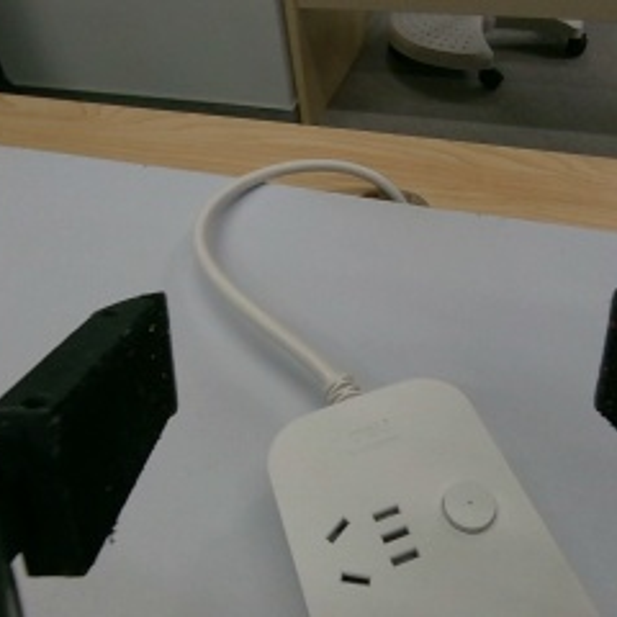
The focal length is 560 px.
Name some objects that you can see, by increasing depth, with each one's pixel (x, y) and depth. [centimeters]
1. white power strip: [399, 500]; 15.8 cm
2. office chair base: [433, 39]; 162.0 cm

